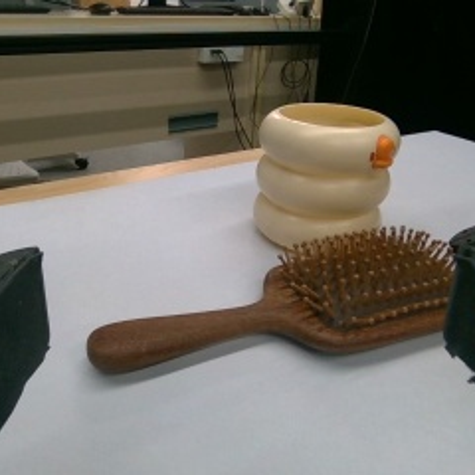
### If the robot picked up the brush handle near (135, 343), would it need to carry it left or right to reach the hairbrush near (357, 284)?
right

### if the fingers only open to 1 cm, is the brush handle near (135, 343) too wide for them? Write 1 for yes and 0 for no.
1

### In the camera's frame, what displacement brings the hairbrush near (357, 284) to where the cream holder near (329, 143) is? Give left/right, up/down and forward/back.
left: 0.8 cm, up: 9.0 cm and forward: 2.7 cm

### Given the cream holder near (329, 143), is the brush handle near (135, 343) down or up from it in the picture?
down

